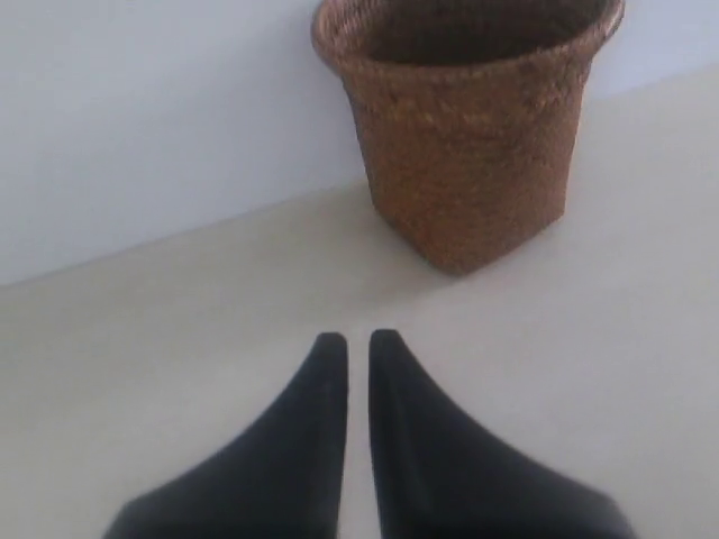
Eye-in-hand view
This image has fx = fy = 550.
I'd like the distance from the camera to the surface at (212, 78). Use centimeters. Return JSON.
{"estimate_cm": 55.5}
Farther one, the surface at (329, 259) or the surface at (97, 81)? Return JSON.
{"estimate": "surface at (329, 259)"}
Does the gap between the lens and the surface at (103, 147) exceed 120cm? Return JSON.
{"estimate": false}
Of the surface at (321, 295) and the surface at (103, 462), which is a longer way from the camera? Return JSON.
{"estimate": "surface at (321, 295)"}
